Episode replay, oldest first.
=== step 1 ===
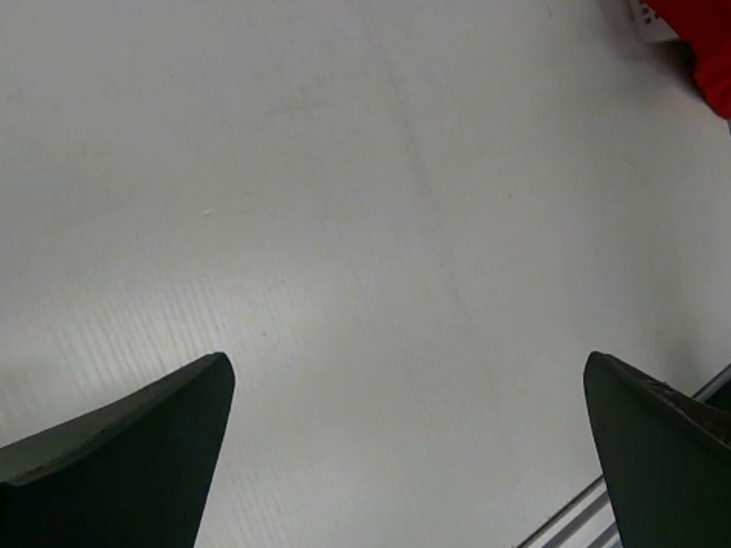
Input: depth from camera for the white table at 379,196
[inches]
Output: 17.0
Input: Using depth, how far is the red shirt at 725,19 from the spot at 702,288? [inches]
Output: 10.9
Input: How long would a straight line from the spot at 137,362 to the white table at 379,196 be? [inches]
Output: 7.6
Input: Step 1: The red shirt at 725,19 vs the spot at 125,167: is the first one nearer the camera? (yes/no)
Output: No
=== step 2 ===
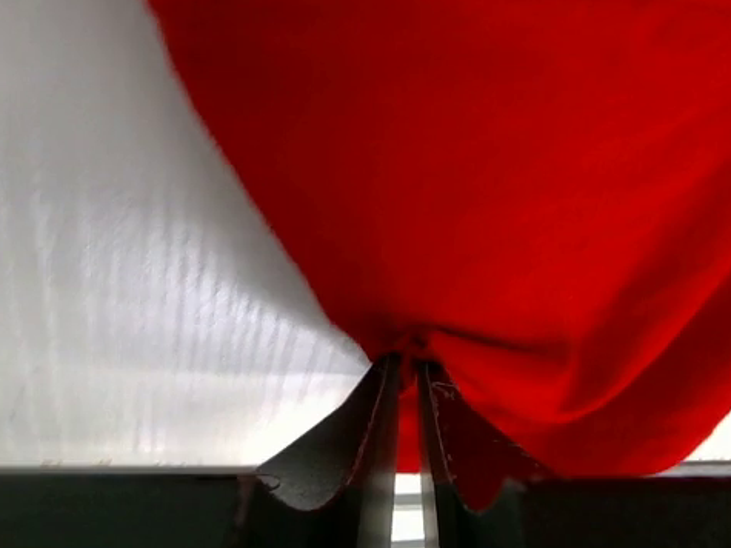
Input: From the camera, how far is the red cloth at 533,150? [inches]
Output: 4.9
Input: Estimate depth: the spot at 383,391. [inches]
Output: 4.7
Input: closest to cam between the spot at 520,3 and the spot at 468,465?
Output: spot at 468,465
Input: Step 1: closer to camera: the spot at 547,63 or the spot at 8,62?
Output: spot at 8,62
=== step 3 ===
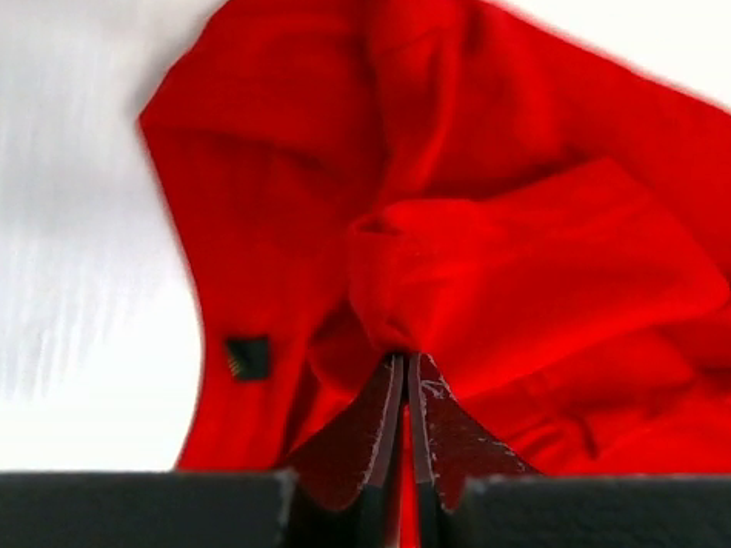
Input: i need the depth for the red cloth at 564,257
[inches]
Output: 9.1
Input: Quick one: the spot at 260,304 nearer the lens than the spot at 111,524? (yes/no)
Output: No
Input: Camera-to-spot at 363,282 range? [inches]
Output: 6.6
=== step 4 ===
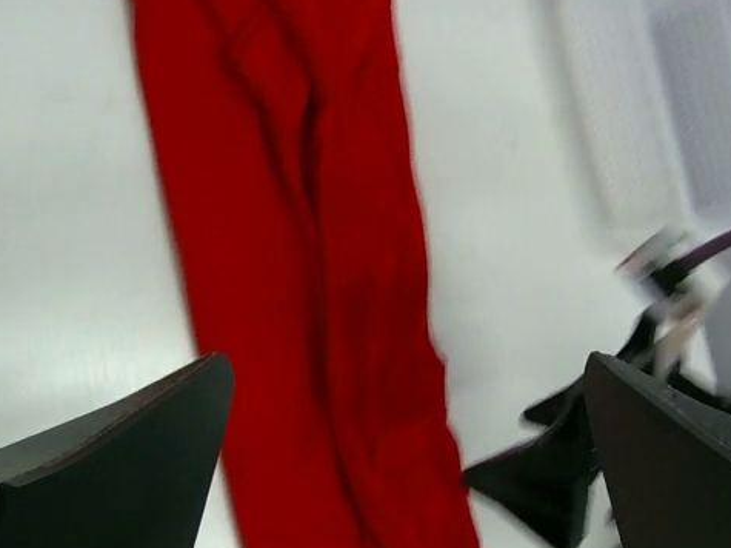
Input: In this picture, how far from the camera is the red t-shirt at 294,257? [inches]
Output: 16.8
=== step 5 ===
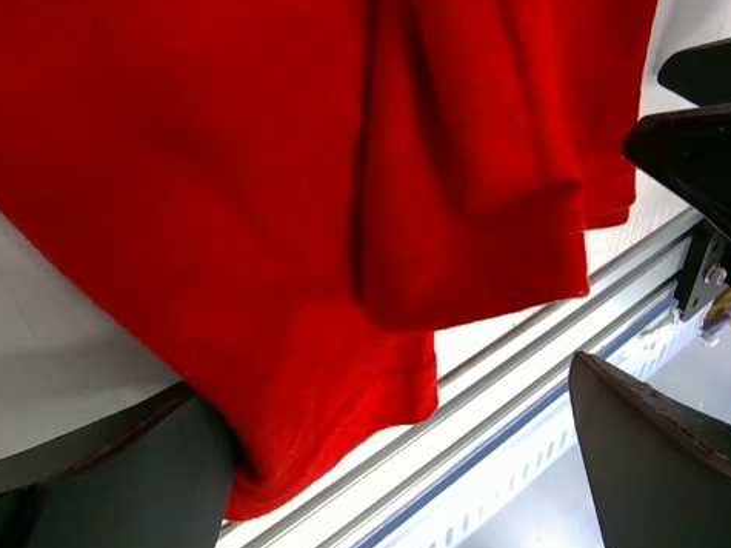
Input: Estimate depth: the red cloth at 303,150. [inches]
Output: 5.3
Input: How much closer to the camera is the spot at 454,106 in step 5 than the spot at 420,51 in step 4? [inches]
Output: 16.3
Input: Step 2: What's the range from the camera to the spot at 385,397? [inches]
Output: 4.7
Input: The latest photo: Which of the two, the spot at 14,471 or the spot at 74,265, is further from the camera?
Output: spot at 74,265
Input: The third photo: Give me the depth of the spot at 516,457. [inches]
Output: 3.2
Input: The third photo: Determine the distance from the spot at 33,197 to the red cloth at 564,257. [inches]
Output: 7.2
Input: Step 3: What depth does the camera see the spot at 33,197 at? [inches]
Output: 7.5
